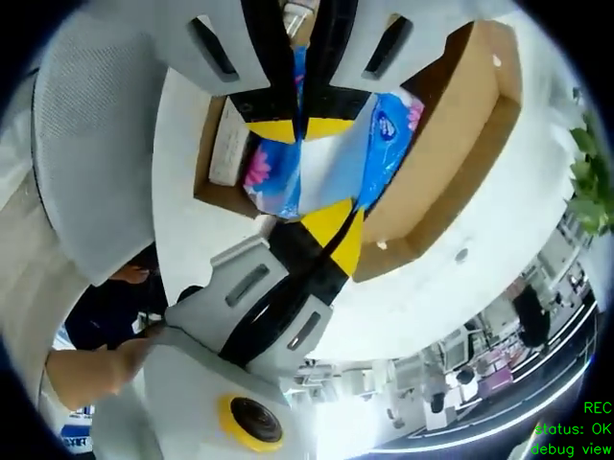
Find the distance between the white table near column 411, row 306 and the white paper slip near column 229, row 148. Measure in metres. 0.549 m
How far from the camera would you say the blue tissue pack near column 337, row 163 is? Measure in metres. 0.123 m
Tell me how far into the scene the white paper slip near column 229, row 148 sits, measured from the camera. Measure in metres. 0.157 m
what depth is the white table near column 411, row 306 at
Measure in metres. 0.462 m
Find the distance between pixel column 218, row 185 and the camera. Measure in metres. 0.180 m
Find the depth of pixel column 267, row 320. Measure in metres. 0.106 m
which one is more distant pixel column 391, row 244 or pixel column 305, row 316 pixel column 391, row 244
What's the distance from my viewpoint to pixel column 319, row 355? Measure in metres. 0.697 m
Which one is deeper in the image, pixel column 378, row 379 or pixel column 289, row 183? pixel column 378, row 379
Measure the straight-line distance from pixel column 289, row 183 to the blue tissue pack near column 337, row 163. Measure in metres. 0.034 m
